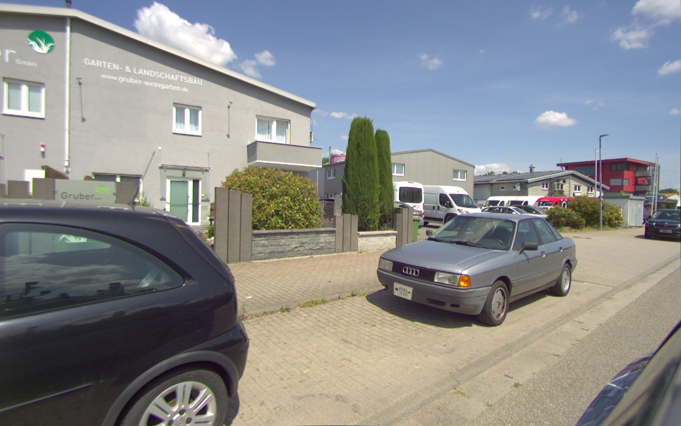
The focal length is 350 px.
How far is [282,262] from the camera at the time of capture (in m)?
7.55

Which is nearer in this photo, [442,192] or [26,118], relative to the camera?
[26,118]

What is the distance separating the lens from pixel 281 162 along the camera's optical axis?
636 inches

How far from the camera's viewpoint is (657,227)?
1875cm

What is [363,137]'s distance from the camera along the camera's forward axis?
1053 centimetres

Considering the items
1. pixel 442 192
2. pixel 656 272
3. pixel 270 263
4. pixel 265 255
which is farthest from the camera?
pixel 442 192

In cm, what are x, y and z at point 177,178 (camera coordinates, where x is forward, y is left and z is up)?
(1555, 699, 130)

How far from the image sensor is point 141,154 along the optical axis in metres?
14.7

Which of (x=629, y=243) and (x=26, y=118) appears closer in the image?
(x=26, y=118)

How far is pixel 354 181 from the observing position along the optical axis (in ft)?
34.9

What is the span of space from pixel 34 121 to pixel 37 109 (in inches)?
20.2

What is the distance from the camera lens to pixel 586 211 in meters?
25.7

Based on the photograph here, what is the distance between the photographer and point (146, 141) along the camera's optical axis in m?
14.8

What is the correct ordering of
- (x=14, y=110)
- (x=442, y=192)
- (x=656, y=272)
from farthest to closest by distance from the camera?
(x=442, y=192)
(x=14, y=110)
(x=656, y=272)

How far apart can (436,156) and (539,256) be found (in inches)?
1454

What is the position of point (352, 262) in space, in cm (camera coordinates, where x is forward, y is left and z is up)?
(790, -37, -117)

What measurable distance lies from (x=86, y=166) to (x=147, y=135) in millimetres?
2507

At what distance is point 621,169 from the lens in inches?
2743

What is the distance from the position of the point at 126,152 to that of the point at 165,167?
60.4 inches

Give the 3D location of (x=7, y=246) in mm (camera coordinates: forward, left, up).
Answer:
(1503, 1400, -154)

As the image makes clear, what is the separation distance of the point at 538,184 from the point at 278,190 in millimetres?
45624

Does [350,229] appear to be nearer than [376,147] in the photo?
Yes

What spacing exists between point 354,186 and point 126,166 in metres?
10.0
